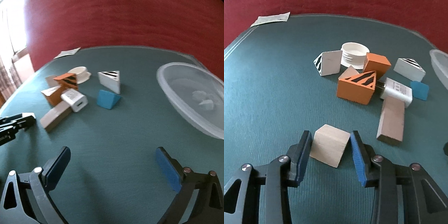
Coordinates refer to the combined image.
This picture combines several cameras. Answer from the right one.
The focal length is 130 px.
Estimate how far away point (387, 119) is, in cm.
13.6
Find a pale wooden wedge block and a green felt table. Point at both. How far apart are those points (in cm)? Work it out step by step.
Pale wooden wedge block: at (330, 148), depth ~ 10.9 cm
Green felt table: at (257, 99), depth ~ 15.4 cm
Gap across the image ~ 10.6 cm
Depth gap = 15.4 - 10.9 = 4.5 cm
Distance = sqrt(gap across the image**2 + depth gap**2) = sqrt(10.6**2 + 4.5**2) = 11.5 cm
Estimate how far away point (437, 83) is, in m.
0.214
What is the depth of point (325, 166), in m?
0.111
